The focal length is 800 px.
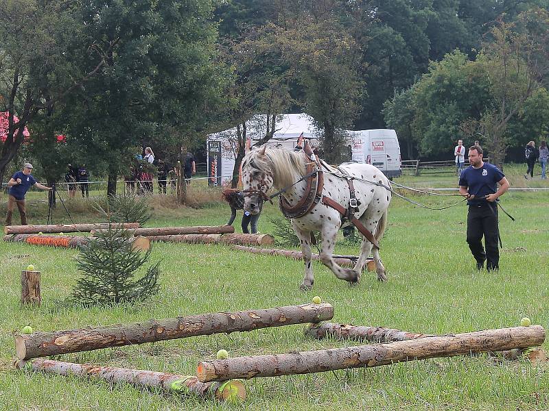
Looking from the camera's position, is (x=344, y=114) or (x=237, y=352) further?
(x=344, y=114)

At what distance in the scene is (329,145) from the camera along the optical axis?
36.2 metres

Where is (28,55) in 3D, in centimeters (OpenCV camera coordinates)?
(-755, -460, 2441)

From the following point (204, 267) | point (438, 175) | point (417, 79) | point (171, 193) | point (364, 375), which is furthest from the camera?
point (417, 79)

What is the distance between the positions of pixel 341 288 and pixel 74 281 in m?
4.37

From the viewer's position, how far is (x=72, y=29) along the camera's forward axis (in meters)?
25.7

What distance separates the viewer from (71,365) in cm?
684

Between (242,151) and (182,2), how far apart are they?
31.2 feet

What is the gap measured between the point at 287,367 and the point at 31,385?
6.95 feet

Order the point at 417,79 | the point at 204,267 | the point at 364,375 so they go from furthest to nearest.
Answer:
the point at 417,79, the point at 204,267, the point at 364,375

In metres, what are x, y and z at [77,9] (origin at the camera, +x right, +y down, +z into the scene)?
(-6.58, -6.56, 26.62)

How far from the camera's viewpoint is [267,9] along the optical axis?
6600 cm

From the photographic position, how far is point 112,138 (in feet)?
89.4

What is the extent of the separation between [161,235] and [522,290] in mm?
10599

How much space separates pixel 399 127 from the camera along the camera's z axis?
65.4 meters

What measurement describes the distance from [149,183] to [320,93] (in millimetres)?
9917

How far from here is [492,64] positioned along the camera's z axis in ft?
147

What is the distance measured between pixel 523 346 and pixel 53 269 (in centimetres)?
999

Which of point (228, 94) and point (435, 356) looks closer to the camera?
point (435, 356)

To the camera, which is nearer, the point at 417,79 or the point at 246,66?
the point at 246,66

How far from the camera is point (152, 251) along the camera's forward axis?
17.9 meters

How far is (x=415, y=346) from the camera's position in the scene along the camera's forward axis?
6.57 meters

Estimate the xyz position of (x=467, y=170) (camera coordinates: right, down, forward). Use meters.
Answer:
(3.38, -0.62, 13.91)
